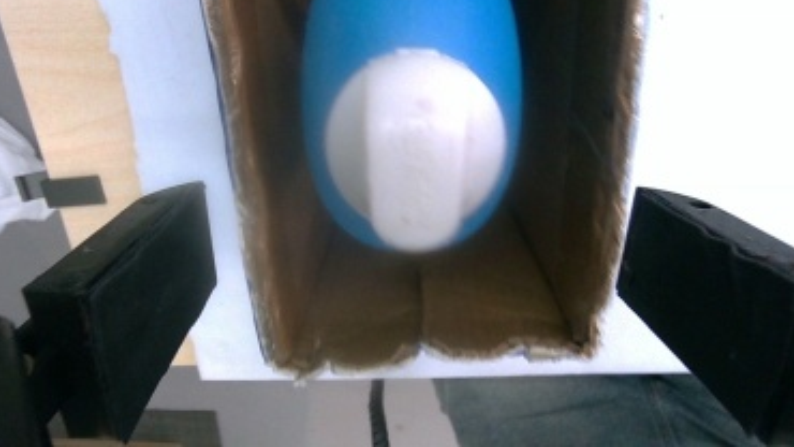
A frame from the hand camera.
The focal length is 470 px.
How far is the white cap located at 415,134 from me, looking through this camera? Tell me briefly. Somewhere near 78 mm.
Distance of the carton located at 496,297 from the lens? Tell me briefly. Its depth is about 151 mm.
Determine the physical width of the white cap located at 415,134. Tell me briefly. About 32 mm across.
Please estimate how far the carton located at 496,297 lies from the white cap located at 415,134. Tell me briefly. About 92 mm.
